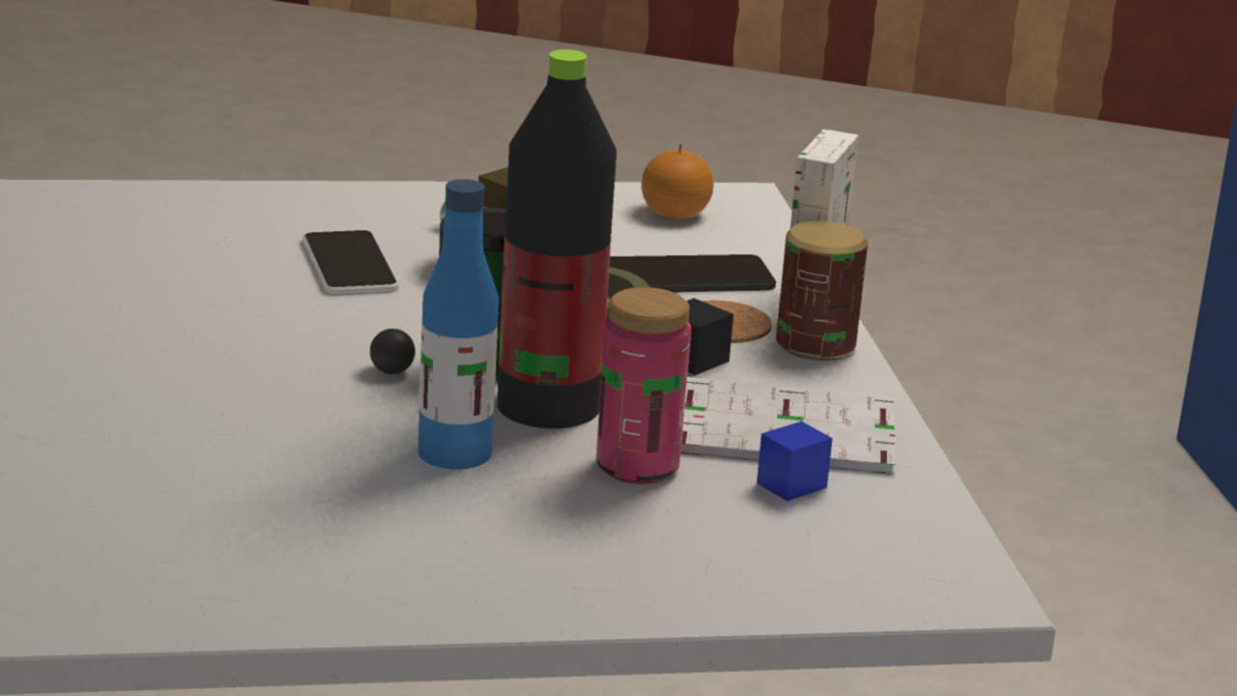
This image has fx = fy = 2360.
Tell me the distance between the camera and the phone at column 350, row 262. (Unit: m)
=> 2.26
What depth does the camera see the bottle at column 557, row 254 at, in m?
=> 1.91
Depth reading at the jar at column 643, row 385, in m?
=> 1.85
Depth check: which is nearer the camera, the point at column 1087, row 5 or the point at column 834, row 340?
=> point at column 834, row 340
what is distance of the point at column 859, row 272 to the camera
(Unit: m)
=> 2.11
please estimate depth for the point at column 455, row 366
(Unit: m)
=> 1.85
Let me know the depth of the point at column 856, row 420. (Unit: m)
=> 2.00
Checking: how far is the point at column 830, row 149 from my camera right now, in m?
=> 2.17
